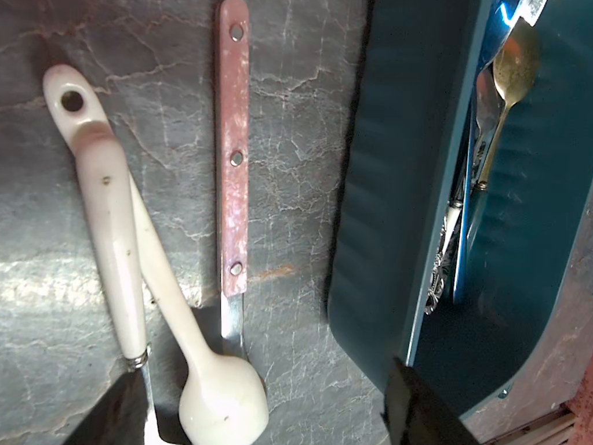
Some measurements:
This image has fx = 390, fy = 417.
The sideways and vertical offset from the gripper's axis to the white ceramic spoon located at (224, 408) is 0.7 inches left and 2.9 inches down.
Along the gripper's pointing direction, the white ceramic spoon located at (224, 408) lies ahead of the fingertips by 1.7 inches.
